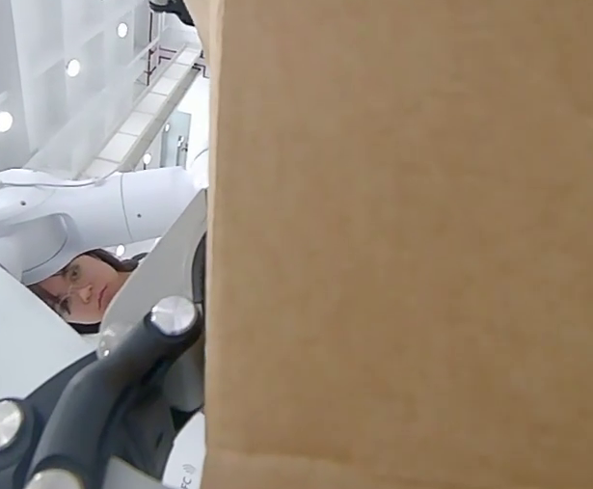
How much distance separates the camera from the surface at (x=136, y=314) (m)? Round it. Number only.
0.09
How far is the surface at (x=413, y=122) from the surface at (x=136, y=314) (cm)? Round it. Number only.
6
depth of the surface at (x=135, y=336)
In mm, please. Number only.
80
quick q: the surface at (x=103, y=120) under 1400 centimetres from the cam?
yes
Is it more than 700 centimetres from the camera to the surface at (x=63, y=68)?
no
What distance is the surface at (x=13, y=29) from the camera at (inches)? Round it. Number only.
166
